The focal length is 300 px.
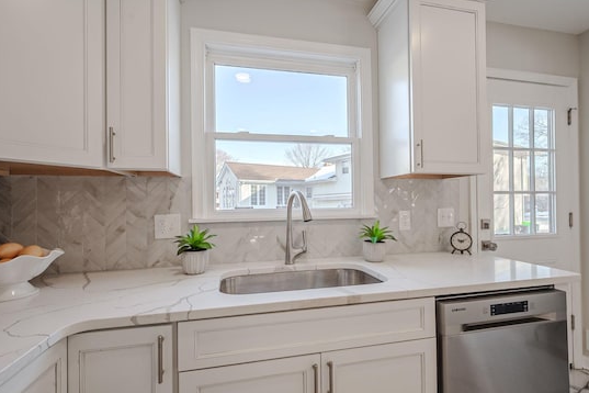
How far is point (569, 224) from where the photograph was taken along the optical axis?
2.32m

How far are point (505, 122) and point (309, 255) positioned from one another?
174 centimetres

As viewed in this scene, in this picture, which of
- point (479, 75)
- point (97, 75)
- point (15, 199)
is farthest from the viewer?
point (479, 75)

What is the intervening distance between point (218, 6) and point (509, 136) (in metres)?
2.16

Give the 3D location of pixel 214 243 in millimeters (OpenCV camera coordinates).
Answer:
(-445, 259, 1680)

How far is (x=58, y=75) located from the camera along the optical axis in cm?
107

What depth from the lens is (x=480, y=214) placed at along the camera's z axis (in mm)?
2109

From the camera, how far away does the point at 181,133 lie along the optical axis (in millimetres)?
1656

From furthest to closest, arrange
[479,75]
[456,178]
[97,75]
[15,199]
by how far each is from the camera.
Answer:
[456,178] → [479,75] → [15,199] → [97,75]

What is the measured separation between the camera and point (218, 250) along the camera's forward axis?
168 cm

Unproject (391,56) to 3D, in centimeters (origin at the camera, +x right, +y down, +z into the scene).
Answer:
(57, -82, 179)

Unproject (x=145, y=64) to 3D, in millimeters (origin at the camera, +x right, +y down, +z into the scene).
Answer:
(-633, -560, 1284)

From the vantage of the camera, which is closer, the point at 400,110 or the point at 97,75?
the point at 97,75

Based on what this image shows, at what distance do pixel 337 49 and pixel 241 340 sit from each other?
168 centimetres

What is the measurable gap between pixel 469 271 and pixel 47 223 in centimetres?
206

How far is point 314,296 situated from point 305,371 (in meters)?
0.26

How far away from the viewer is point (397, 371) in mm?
1179

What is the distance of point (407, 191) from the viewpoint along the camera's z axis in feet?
6.46

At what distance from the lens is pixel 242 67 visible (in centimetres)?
181

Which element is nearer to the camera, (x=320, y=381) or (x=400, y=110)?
(x=320, y=381)

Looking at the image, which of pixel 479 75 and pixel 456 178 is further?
pixel 456 178

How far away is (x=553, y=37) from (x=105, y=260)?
3382mm

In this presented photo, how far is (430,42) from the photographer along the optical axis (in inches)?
63.9
